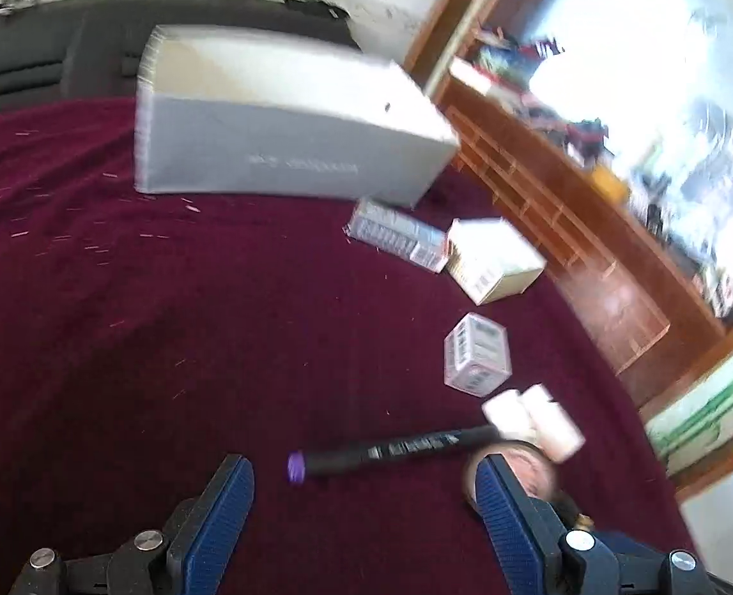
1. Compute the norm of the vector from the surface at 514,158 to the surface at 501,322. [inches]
Best guess: 33.1 in.
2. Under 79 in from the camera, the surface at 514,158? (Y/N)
Y
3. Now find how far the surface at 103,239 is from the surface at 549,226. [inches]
Around 38.9 in.
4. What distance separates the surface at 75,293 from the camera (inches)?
8.0 in or so.
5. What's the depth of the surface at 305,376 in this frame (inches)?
It's about 9.2 in away.
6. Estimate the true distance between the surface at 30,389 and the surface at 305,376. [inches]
~6.6 in
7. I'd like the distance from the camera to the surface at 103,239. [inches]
About 9.5 in.
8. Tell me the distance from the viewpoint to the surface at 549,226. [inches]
Around 37.4 in.
